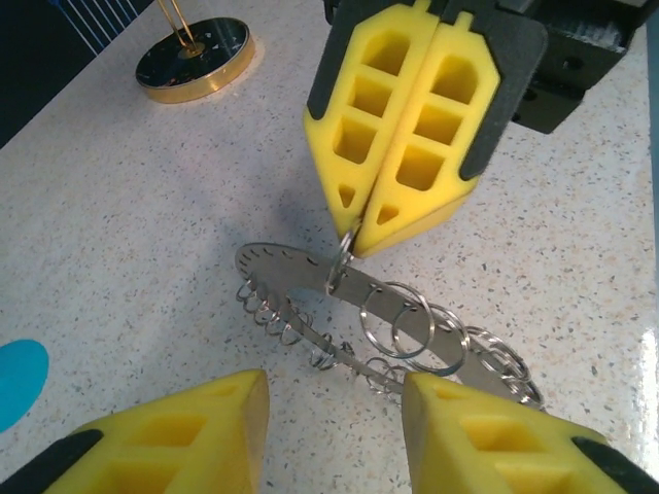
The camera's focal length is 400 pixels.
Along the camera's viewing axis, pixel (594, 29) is twelve centimetres out.
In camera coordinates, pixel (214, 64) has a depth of forty-seven centimetres.
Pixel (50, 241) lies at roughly thirty-nine centimetres from the camera.
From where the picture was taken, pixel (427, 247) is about twenty-nine centimetres away.
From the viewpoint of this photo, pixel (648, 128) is thirty centimetres away.
